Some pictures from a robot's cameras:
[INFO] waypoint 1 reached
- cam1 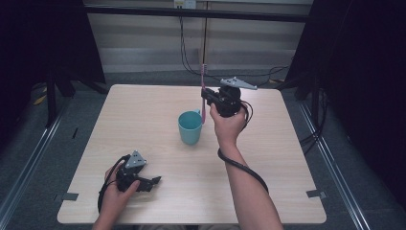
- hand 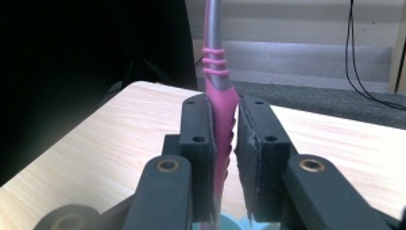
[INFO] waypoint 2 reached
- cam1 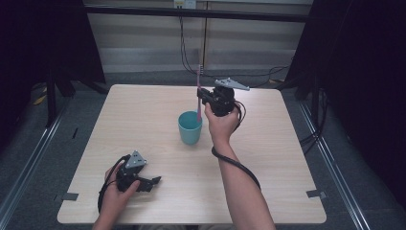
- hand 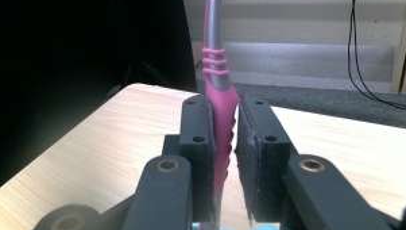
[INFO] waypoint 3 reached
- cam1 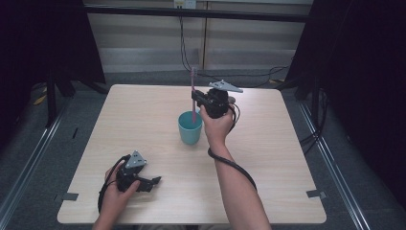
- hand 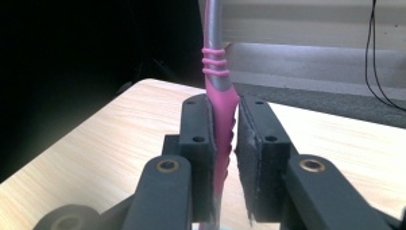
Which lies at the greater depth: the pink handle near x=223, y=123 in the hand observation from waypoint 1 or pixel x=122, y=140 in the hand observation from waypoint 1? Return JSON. {"value": "pixel x=122, y=140 in the hand observation from waypoint 1"}
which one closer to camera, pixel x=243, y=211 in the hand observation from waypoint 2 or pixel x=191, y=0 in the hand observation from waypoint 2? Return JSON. {"value": "pixel x=243, y=211 in the hand observation from waypoint 2"}
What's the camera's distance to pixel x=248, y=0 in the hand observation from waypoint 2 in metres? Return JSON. {"value_m": 1.40}
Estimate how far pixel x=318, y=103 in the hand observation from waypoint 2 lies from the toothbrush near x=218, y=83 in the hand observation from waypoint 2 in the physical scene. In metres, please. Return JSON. {"value_m": 1.49}
